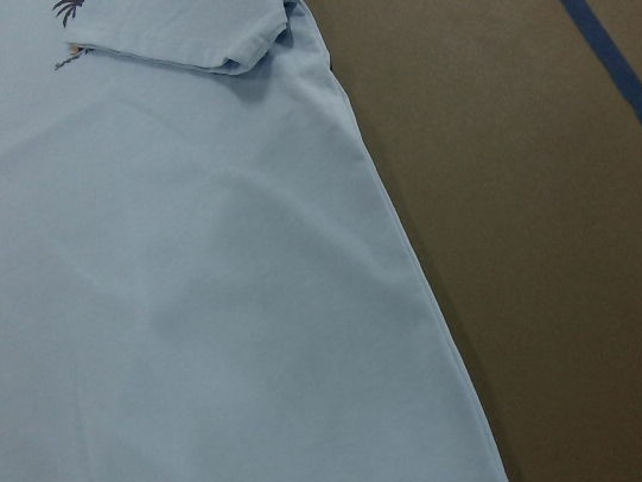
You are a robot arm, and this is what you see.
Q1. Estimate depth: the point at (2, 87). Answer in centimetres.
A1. Relative to the camera, the point at (2, 87) sits at a depth of 40.9 cm.

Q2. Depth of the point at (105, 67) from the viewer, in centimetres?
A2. Looking through the camera, the point at (105, 67) is about 37.4 cm away.

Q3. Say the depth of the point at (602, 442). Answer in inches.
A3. The point at (602, 442) sits 8.3 in from the camera.

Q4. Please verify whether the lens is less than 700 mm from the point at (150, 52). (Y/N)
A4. Y

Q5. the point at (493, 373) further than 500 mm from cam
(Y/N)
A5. N

